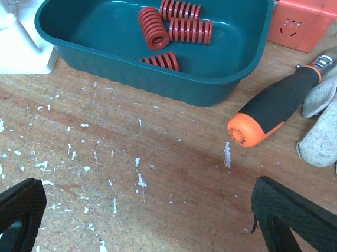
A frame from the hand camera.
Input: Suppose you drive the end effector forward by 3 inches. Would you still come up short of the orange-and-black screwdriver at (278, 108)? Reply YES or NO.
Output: YES
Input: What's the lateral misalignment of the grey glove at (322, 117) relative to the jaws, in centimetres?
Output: 16 centimetres right
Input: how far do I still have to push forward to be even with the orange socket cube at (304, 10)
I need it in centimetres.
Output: 20 centimetres
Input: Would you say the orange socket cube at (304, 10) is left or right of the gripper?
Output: right
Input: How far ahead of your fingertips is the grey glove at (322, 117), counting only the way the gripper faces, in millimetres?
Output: 122 millimetres
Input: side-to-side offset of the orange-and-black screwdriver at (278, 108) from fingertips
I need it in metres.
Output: 0.12 metres right
